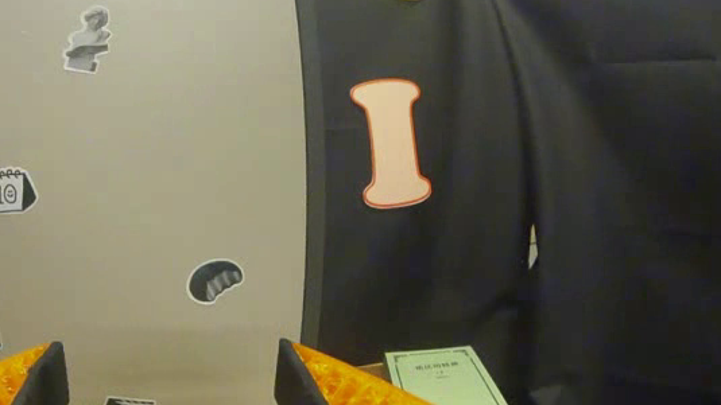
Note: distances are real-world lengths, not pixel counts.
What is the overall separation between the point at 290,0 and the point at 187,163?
18.1 centimetres

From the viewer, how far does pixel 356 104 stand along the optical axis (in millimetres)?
932

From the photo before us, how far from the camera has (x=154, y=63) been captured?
11.52 inches

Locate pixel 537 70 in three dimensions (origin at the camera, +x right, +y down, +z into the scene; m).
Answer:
(0.391, -0.278, 0.809)

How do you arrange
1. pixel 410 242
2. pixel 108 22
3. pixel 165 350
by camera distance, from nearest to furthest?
1. pixel 108 22
2. pixel 165 350
3. pixel 410 242

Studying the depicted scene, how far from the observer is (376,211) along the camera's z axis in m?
1.003

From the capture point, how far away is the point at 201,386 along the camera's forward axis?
0.364m

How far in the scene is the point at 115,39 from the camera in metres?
0.275

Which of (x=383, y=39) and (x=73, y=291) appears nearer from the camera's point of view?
(x=73, y=291)

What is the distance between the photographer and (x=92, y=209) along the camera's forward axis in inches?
11.46

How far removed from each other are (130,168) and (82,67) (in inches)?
4.00

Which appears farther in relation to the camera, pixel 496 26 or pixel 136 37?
pixel 496 26

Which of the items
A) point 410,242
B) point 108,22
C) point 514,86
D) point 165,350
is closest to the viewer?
point 108,22

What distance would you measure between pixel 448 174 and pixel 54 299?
83.5cm

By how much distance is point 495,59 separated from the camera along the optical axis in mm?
889

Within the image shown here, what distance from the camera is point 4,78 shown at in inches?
9.39

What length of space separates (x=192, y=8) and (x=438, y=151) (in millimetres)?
793

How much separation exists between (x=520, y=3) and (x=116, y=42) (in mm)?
858

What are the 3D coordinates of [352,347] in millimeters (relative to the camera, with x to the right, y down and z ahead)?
(6, 404, 1036)

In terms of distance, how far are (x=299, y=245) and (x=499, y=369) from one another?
677mm

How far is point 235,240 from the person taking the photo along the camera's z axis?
0.346 metres

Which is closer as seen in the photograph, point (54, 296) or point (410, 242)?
point (54, 296)

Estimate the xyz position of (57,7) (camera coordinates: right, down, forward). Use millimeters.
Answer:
(-226, -181, 248)
